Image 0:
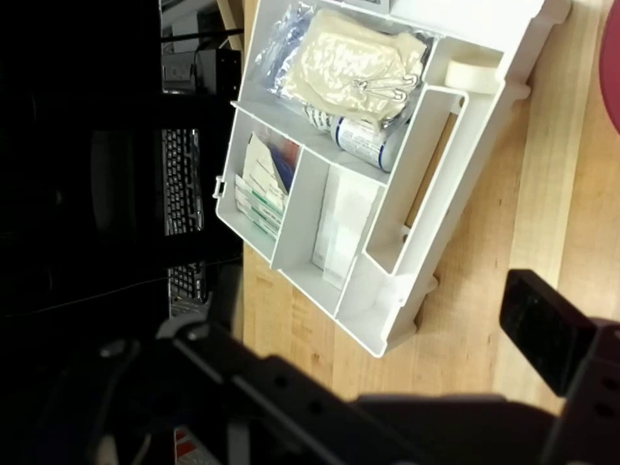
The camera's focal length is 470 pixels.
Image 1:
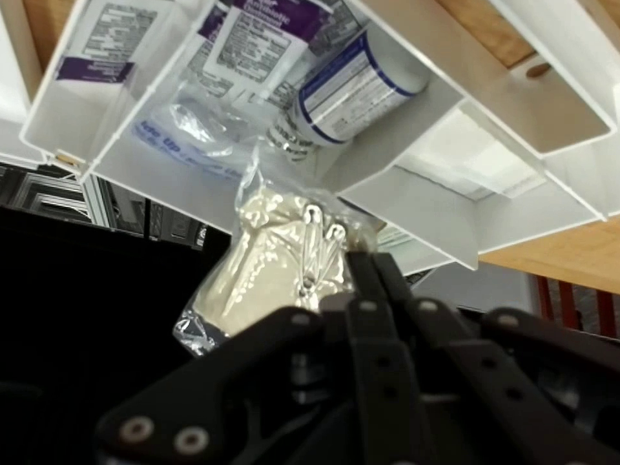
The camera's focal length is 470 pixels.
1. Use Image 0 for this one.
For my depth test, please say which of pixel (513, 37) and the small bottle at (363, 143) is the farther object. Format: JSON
{"value": "small bottle at (363, 143)"}
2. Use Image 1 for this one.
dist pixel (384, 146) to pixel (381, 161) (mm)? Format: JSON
{"value_mm": 6}
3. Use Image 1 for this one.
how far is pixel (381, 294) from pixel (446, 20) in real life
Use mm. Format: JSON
{"value_mm": 115}
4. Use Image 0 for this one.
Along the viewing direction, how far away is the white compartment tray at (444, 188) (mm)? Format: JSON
{"value_mm": 265}
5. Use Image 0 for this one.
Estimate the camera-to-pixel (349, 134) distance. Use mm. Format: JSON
{"value_mm": 309}
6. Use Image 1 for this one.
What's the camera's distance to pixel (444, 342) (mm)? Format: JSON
{"value_mm": 108}
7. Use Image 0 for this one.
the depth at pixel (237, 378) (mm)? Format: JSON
{"value_mm": 90}
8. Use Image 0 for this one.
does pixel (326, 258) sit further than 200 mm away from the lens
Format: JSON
{"value": true}
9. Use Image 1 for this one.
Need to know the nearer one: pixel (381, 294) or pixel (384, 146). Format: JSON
{"value": "pixel (381, 294)"}
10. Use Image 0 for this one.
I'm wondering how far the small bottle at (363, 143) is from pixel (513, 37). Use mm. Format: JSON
{"value_mm": 102}
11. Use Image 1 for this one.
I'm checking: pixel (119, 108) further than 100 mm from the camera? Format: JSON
{"value": true}
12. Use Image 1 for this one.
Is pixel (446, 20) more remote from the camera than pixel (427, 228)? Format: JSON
{"value": false}
